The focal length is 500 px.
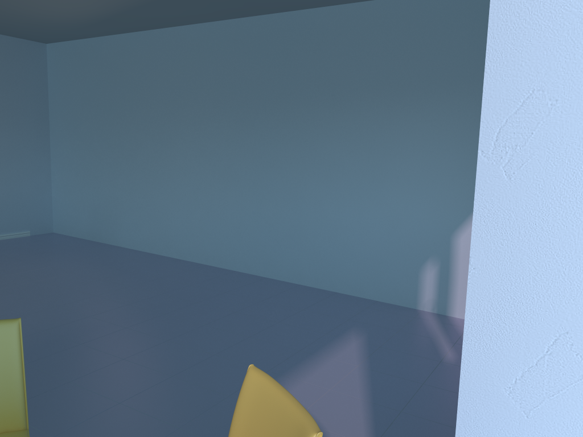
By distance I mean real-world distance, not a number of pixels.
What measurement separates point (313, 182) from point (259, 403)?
11.1 ft

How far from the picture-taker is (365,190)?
4233 millimetres

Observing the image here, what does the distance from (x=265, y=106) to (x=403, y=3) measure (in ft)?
4.96

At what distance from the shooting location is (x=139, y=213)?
5.86 m

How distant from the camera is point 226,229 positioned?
5113 mm

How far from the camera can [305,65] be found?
4.57 meters

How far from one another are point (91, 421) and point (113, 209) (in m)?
4.20

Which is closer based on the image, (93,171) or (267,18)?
(267,18)

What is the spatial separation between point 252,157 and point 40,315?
2.27 m

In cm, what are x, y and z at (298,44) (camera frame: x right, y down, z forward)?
(6, -159, 462)

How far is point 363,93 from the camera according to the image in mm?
4273

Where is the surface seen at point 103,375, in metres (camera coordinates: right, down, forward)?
(-1.01, 0.85, 2.72)

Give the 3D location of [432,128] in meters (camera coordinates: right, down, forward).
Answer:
(1.11, -0.71, 3.96)

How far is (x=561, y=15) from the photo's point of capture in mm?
572

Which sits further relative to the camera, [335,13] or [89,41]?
[89,41]

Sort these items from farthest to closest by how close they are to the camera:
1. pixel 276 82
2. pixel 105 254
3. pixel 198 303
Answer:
pixel 105 254 → pixel 276 82 → pixel 198 303

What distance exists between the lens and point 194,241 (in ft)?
17.7

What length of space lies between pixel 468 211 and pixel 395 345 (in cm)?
122

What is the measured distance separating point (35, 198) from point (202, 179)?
2857 millimetres

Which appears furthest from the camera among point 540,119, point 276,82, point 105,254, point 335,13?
point 105,254

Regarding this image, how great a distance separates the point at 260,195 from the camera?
4826mm

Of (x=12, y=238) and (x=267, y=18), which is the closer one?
(x=267, y=18)

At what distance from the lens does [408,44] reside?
13.4 ft
